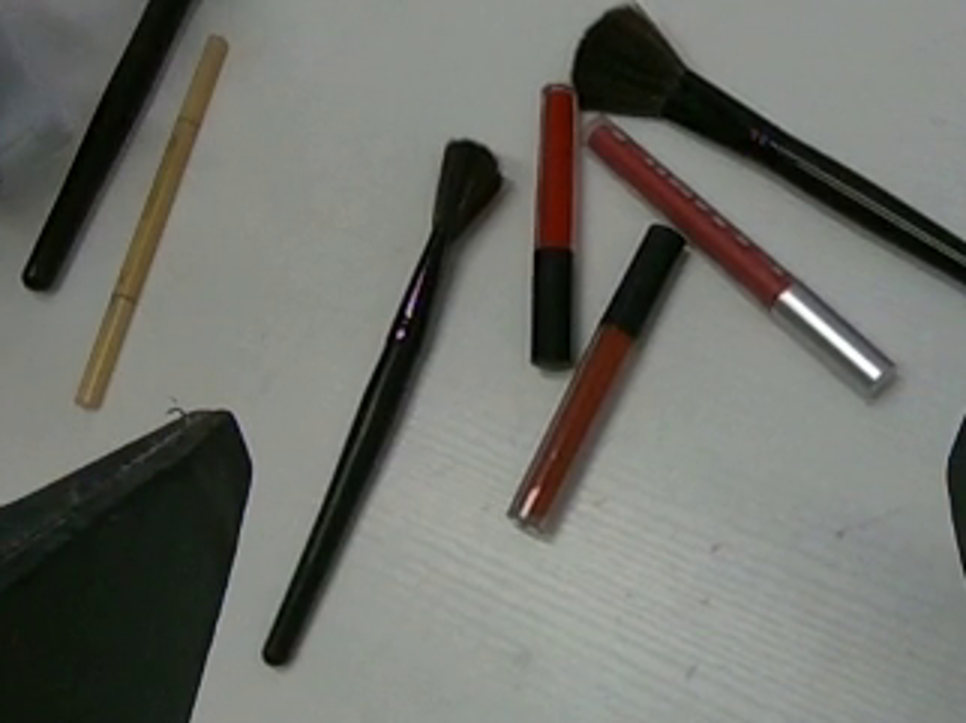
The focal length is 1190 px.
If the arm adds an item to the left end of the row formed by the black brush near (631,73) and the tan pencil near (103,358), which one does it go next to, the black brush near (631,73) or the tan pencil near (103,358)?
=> The tan pencil.
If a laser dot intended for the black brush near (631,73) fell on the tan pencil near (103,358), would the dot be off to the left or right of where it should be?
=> Left.
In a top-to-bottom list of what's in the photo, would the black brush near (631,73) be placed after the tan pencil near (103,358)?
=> No.
